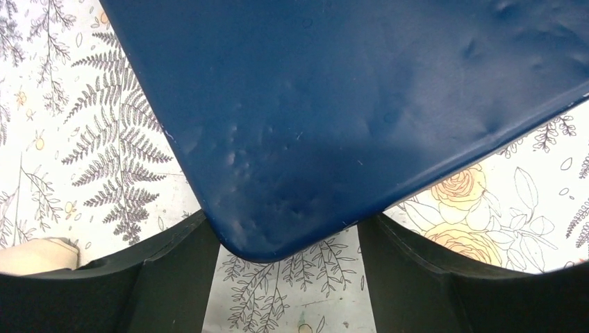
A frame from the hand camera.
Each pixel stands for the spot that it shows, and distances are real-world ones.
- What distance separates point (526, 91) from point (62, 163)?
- Approximately 27.2 cm
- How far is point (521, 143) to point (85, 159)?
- Approximately 26.8 cm
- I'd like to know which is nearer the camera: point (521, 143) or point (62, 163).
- Point (521, 143)
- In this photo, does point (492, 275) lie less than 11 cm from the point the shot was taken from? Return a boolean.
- True
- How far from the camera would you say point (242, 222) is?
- Approximately 11.2 cm
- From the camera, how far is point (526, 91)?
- Approximately 9.6 cm
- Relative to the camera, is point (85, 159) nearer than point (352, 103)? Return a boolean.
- False
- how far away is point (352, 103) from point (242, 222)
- Approximately 6.0 cm
